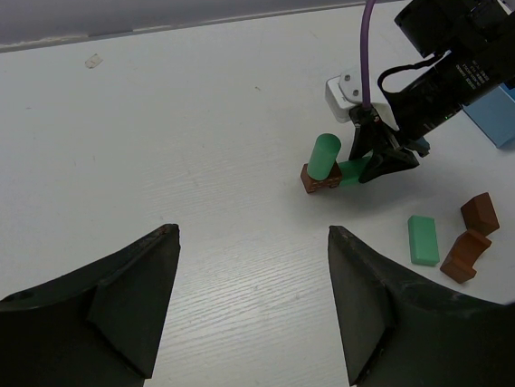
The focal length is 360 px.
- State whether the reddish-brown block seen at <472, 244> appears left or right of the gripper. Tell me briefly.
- The reddish-brown block seen at <472, 244>? right.
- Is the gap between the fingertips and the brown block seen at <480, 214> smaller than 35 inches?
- Yes.
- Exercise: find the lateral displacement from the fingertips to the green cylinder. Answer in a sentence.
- It's 2.9 inches right.
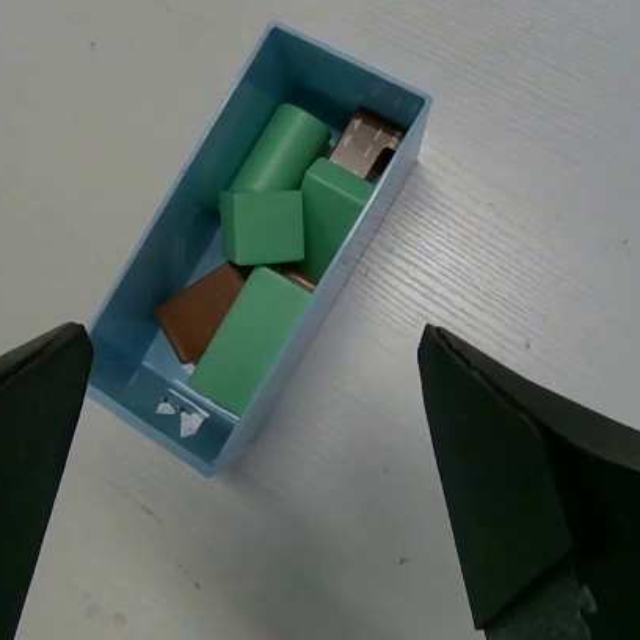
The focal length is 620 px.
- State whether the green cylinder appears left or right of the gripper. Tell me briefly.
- The green cylinder? right.
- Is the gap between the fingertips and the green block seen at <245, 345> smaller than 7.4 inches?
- Yes.
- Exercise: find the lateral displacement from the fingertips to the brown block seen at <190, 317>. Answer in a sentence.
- It's 1.4 inches left.
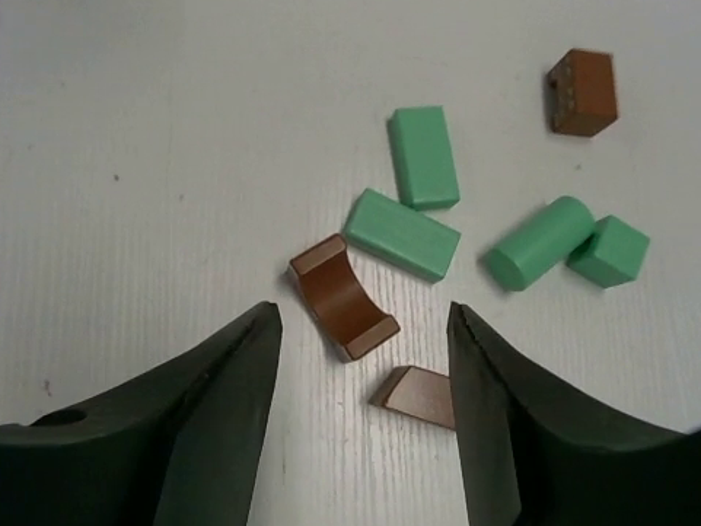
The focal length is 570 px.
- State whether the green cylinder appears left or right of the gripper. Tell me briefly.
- The green cylinder? right.
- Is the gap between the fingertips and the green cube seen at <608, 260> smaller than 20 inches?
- Yes.
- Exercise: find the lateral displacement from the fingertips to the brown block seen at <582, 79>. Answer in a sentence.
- It's 4.9 inches right.
